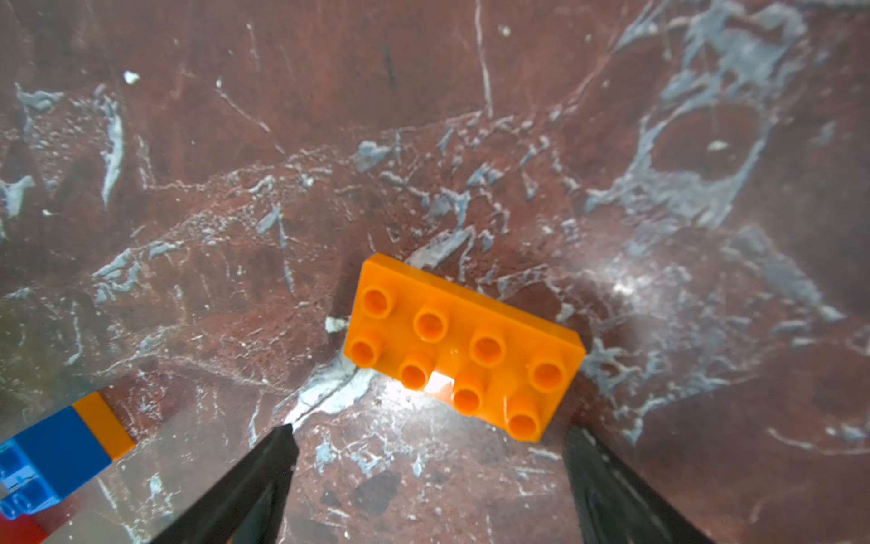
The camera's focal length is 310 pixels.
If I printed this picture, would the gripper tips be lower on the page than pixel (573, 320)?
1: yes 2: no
1: yes
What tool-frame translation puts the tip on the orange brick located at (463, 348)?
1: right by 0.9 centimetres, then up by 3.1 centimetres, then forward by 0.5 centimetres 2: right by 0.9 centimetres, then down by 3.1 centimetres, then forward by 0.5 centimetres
1: right by 0.9 centimetres, then up by 3.1 centimetres, then forward by 0.5 centimetres
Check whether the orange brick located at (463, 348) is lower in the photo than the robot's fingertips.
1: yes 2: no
2: no
